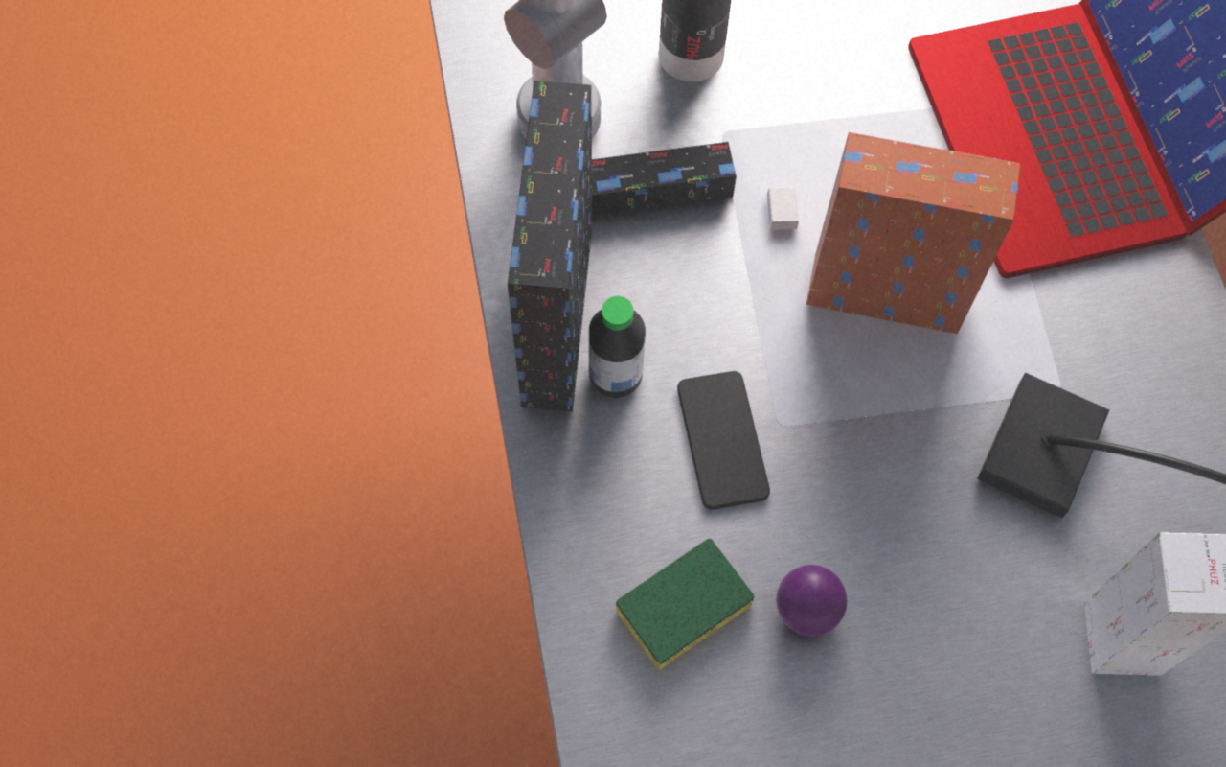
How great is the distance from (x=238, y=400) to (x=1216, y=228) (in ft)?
4.573

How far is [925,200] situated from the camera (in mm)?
1371

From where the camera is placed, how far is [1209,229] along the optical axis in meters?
2.016

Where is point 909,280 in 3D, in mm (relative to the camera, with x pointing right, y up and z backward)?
(294, 102, -1498)

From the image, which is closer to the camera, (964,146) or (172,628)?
(964,146)

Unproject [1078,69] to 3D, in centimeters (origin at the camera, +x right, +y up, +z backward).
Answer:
(52.4, 35.3, -170.1)

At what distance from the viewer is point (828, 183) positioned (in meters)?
1.651

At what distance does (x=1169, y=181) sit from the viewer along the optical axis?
1635mm

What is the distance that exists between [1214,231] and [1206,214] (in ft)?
1.445

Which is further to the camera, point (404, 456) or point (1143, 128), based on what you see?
point (404, 456)

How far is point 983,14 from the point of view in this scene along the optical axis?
68.79 inches

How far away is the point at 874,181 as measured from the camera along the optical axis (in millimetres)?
1379

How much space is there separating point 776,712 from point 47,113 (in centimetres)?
166.0

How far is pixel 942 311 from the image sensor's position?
5.051ft

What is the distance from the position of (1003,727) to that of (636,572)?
37.3 cm

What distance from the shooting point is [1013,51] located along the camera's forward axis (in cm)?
171.0
